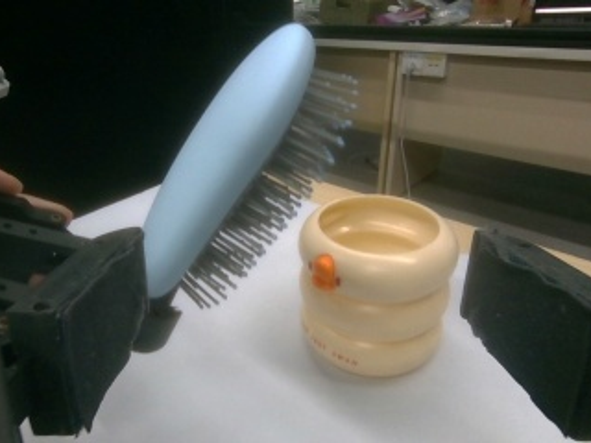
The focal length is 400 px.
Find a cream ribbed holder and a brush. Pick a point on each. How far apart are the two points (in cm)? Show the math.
Cream ribbed holder: at (377, 242), depth ≈ 30.8 cm
Brush: at (255, 155), depth ≈ 12.7 cm
Difference across the image ≈ 9.6 cm
Depth difference = 30.8 - 12.7 = 18.1 cm
Distance = √(difference across the image² + depth difference²) = √(9.6² + 18.1²) = 20.5 cm
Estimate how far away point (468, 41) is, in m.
1.365
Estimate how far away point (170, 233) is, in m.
0.137
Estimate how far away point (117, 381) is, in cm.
28.5
